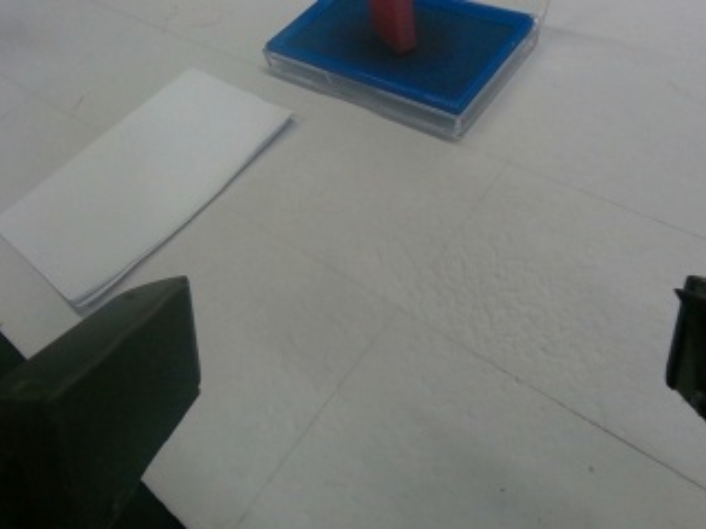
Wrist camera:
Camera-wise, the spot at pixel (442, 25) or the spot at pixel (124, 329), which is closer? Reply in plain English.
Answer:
The spot at pixel (124, 329), it seems.
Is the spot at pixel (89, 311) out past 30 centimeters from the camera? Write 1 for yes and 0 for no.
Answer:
0
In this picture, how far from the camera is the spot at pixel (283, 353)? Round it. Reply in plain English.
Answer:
The depth is 20 centimeters.
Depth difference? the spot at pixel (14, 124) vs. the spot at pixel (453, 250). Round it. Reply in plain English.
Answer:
Something like 12 centimeters.
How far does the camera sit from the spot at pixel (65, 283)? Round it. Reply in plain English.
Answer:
It's roughly 24 centimeters from the lens.
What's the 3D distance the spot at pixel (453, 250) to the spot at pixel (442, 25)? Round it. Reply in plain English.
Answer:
Around 14 centimeters.
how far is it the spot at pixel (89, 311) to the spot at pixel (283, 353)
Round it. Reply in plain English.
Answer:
10 centimeters
